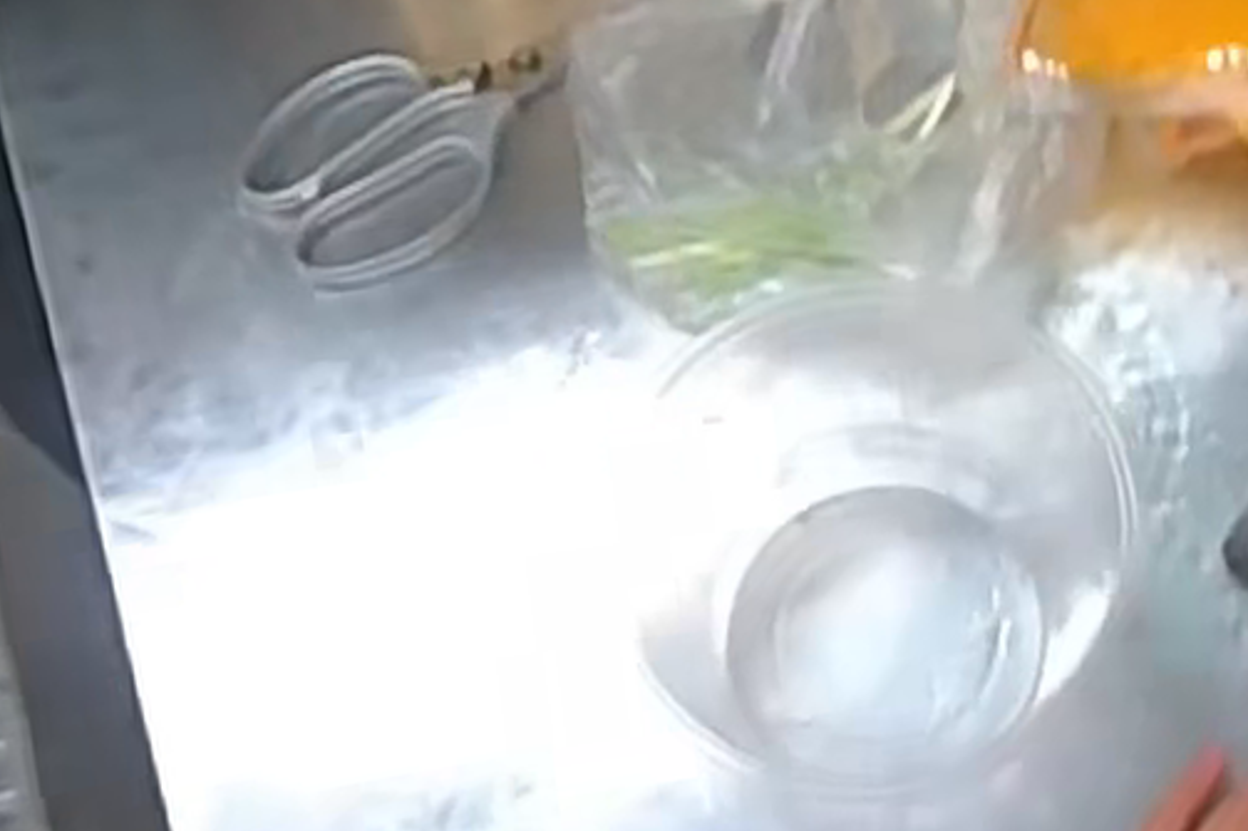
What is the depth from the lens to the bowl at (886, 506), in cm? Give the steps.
Opposite edges: (886, 281), (886, 796)
Real size across the line of sight: about 18.8 cm
Apparent size = 796 - 281 = 515 px
Focal length: about 1830 px
Depth = focal length * real size / apparent size = 1830 * 18.8 / 515 = 66.8 cm
